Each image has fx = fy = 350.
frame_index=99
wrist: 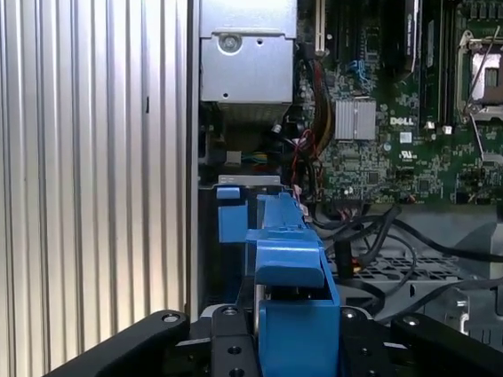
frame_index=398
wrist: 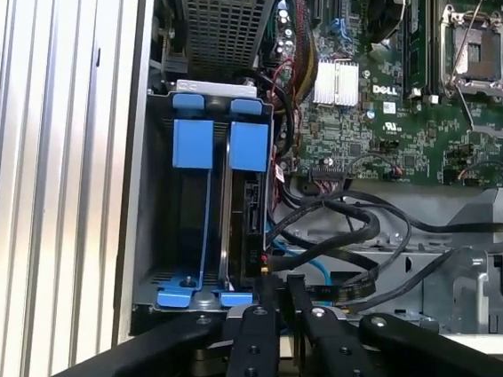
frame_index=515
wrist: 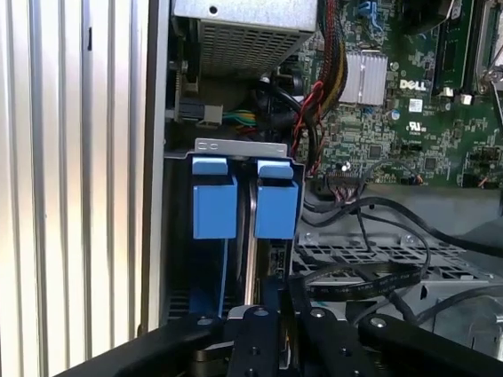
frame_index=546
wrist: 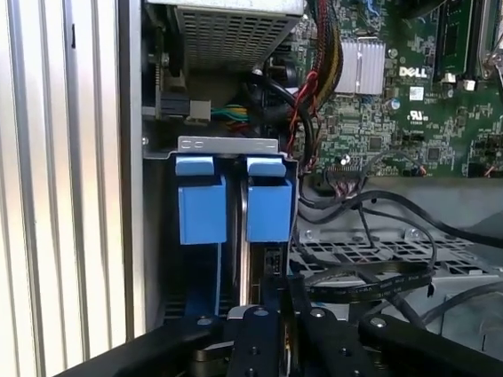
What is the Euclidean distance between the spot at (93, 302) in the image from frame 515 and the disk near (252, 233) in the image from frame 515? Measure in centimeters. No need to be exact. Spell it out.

Twenty-two centimetres.

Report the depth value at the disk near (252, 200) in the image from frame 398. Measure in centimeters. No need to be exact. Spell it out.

Twenty centimetres.

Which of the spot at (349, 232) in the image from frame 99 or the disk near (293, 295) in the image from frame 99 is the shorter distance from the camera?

The disk near (293, 295) in the image from frame 99.

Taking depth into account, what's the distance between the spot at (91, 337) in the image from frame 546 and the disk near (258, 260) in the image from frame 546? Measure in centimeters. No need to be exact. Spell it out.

Twenty-three centimetres.

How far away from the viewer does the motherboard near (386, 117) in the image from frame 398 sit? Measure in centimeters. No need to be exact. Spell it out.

Thirty-five centimetres.

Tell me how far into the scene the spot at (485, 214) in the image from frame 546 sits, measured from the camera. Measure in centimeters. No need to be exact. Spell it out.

Thirty-five centimetres.

